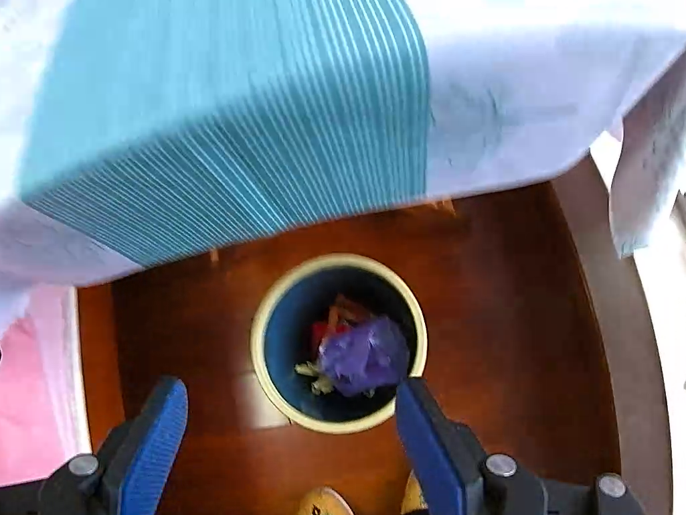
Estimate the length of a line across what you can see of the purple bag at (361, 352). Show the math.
True size ≈ 9.5 cm
Endpoints: (352, 328), (375, 387)
Apparent size = sqrt((375 - 352)^2 + (387 - 328)^2) = 63 px
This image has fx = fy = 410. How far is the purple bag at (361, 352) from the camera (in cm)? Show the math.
Distance from the camera = focal length * true size / apparent size = 410 * 9.5 / 63 = 61.8 cm
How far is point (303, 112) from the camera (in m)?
0.169
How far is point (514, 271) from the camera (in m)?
0.706
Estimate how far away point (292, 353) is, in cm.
66.9
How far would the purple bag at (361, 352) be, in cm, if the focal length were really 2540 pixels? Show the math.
Distance from the camera = focal length * true size / apparent size = 2540 * 9.5 / 63 = 383.0 cm
